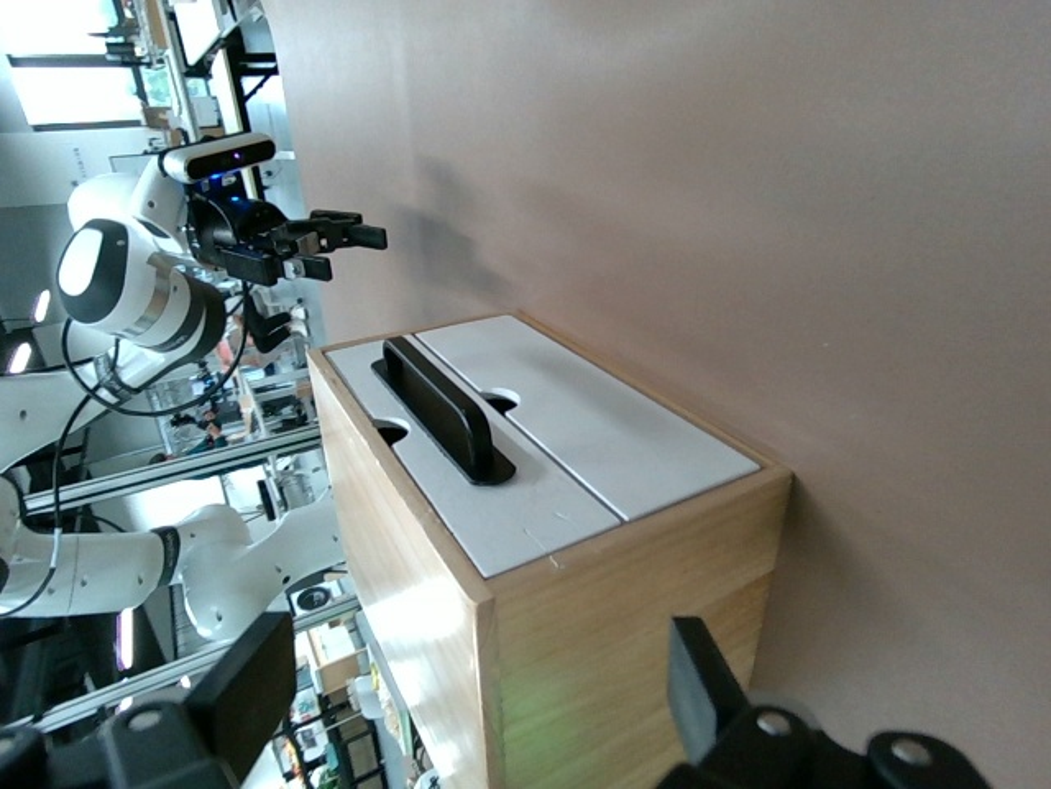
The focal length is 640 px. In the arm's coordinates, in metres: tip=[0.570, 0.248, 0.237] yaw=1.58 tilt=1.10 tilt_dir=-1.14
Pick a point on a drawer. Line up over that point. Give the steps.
Drawer: at (526, 518)
Spot straight below the gripper: (986, 405)
Gap right in the image ≈ -0.122 m
Gap up in the image ≈ -0.080 m
Image right, in the arm's axes = (cos(yaw), sin(yaw)) = (cos(1.58), sin(1.58)) = (-0.009, 1.000)
Image up, in the arm's axes = (-sin(yaw), cos(yaw)) = (-1.000, -0.009)
Move = gap right × image right + gap up × image up = -0.122 × (-0.009, 1.000) + (-0.080) × (-1.000, -0.009) = (0.081, -0.121) m
Target = tip + move = (0.570, 0.248) + (0.081, -0.121) = (0.651, 0.127) m
Length of the move = √(0.081² + (-0.121)²) = 0.146 m
Lined up before moving (within 0.02 m)? 0.146 ≥ 0.02, so no
